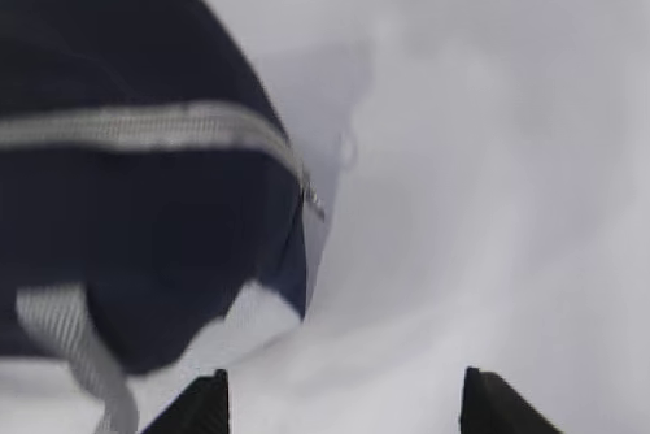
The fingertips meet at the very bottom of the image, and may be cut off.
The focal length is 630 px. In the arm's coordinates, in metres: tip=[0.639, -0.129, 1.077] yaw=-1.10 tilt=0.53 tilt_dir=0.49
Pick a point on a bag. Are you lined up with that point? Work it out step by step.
Bag: pixel (99, 191)
Going straight down, the gripper lands at: (341, 369)
Error right in the picture ≈ -0.064 m
Error up in the picture ≈ 0.055 m
Picture right, in the arm's axes = (cos(yaw), sin(yaw)) = (cos(-1.10), sin(-1.10)) = (0.454, -0.891)
Picture up, in the arm's axes = (-sin(yaw), cos(yaw)) = (0.891, 0.454)
Move = error right * picture right + error up * picture up = -0.064 * (0.454, -0.891) + 0.055 * (0.891, 0.454) = (0.020, 0.082) m
Goal = tip + move = (0.639, -0.129) + (0.020, 0.082) = (0.659, -0.047) m
Length of the move = sqrt(0.020^2 + 0.082^2) = 0.084 m
Lined up (within 0.02 m)? 0.084 >= 0.02, so no
